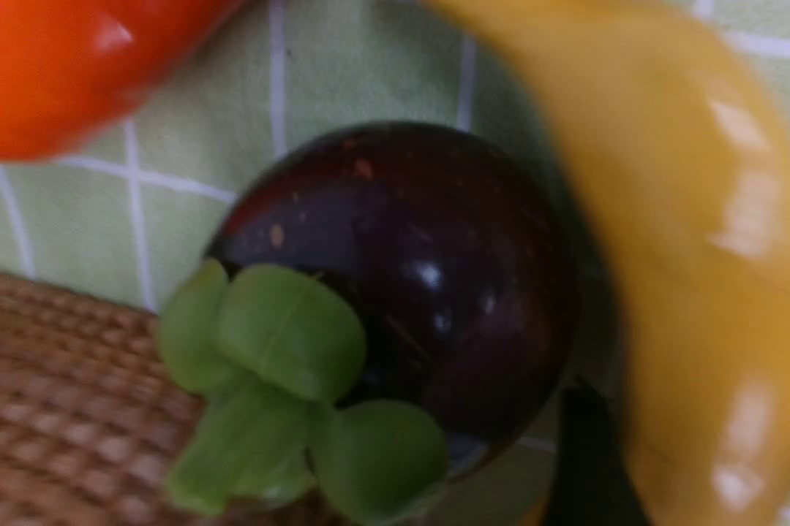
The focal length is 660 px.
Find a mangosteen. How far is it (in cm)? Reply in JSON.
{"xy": [409, 269], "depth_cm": 8.9}
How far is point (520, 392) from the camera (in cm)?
9.9
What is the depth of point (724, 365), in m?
0.093
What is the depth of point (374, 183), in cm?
9.2
